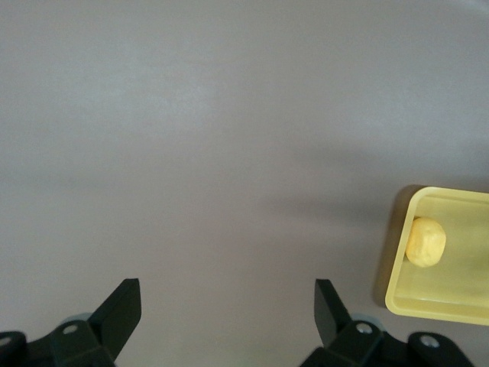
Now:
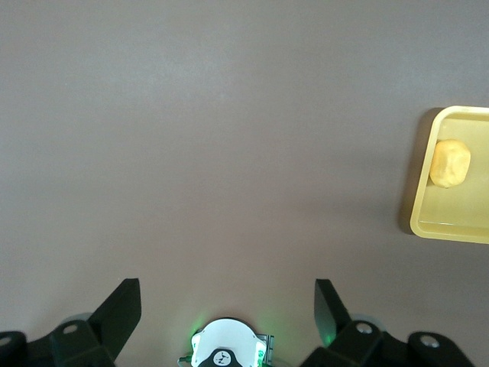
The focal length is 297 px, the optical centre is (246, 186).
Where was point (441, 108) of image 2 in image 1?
[418, 186]
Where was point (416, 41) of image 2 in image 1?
[397, 119]
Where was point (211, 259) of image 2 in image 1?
[175, 327]
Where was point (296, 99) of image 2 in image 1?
[273, 167]
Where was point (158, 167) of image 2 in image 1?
[121, 228]
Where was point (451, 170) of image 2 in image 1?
[426, 251]
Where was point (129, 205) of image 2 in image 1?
[86, 265]
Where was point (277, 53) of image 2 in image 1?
[256, 119]
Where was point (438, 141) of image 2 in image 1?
[415, 217]
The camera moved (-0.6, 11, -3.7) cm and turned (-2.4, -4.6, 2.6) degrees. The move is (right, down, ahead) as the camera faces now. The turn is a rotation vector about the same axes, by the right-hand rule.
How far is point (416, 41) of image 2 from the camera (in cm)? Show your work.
Match in image 1: (397, 119)
Lens distortion: small
Corrected for the turn = (397, 119) rotated by (2.4, 4.6, -2.6) degrees = (427, 95)
Parallax in y = 95 − 41 = 54 px
Pixels from centre = 95 − 186 = -91 px
Depth = (focal length × move down − pixels from centre × move ahead) / parallax = (297 × 11 − (-91) × (-3.7)) / 54 = (3267 − 336.7) / 54 = 2930.3 / 54 = 54.3 cm
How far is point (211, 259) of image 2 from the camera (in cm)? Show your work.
Match in image 1: (175, 327)
Lens distortion: small
Corrected for the turn = (175, 327) rotated by (2.4, 4.6, -2.6) degrees = (207, 313)
Parallax in y = 313 − 259 = 54 px
Pixels from centre = 313 − 186 = 127 px
Depth = (focal length × move down − pixels from centre × move ahead) / parallax = (297 × 11 − 127 × (-3.7)) / 54 = (3267 − (-469.9)) / 54 = 3736.9 / 54 = 69.2 cm
